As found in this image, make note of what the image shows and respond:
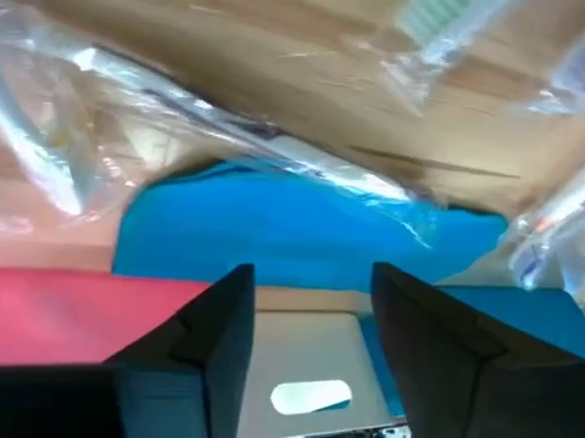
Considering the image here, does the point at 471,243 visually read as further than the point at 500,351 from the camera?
Yes

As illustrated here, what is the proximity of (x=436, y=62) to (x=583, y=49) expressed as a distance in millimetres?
41

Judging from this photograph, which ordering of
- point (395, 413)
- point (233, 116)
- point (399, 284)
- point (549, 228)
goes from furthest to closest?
1. point (395, 413)
2. point (549, 228)
3. point (233, 116)
4. point (399, 284)

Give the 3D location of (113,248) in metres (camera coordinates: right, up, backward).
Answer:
(-0.081, -0.014, -0.178)

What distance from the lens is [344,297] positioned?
0.914 feet

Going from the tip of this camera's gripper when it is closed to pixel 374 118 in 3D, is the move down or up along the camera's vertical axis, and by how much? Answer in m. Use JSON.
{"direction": "up", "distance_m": 0.051}

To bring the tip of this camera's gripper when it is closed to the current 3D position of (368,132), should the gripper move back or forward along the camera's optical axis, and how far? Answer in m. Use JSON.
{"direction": "forward", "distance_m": 0.025}

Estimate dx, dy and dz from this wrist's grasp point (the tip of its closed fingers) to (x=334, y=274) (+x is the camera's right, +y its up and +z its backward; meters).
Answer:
(0.016, -0.014, -0.124)

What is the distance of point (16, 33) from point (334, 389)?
259 millimetres

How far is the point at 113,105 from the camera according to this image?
109 mm

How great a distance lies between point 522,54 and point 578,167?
8.4 centimetres

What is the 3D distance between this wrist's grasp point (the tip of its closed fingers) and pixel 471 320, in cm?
4.4

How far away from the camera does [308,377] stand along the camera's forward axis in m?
0.268

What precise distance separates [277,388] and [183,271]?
10.8cm

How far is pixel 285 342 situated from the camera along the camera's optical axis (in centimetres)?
27.8

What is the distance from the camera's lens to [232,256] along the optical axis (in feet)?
0.638

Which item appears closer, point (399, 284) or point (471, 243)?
point (399, 284)

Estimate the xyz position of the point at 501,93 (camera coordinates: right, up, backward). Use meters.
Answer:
(0.066, 0.040, -0.127)

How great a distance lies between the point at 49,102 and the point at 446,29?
0.341 feet

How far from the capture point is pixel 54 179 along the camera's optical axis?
10.5cm

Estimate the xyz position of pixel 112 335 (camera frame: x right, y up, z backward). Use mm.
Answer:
(-85, -55, -184)

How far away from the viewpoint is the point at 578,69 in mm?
114

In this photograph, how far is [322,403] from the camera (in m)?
0.261

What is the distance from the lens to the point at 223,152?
0.133 meters

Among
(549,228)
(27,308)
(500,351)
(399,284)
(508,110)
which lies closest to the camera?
(500,351)

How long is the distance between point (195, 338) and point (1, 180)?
0.108m

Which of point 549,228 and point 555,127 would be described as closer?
point 555,127
